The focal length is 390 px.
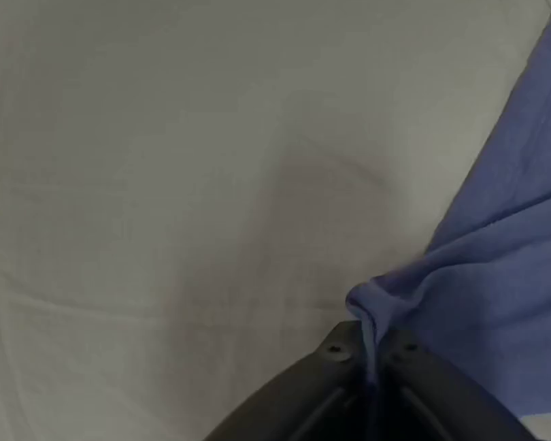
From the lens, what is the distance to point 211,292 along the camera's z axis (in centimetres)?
13.6

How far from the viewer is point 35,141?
7.04 inches

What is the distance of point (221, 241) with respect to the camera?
0.470 feet

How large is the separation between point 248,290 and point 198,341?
0.03m

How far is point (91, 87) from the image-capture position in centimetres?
18.7

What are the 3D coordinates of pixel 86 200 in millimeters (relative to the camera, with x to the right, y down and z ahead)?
(-83, -6, 160)

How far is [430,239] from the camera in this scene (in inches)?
5.19

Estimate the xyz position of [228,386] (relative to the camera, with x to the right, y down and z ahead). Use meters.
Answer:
(-0.017, 0.055, 0.123)

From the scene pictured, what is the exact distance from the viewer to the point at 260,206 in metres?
0.15

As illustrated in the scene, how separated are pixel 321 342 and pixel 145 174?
0.319 ft

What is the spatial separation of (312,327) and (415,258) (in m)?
0.04

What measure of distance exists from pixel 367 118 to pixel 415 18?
0.08m

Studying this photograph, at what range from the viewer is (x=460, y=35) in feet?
0.55

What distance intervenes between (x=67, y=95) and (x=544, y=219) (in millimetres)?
243

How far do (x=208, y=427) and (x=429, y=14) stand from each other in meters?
0.22

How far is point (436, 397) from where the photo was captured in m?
0.08

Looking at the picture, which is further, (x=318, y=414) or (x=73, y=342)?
(x=73, y=342)

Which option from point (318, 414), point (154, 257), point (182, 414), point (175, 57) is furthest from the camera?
point (175, 57)

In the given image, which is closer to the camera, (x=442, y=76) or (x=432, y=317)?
(x=432, y=317)

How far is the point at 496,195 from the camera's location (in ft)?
0.45

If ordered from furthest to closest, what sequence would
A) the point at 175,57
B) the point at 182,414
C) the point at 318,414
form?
the point at 175,57, the point at 182,414, the point at 318,414

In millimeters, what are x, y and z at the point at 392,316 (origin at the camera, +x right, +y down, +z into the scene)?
(40, 35, 132)

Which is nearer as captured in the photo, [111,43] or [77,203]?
[77,203]
